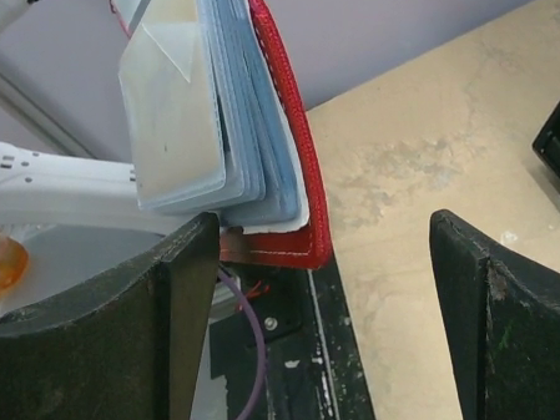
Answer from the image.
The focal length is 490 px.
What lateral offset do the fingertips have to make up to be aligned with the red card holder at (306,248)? left 0.4 centimetres
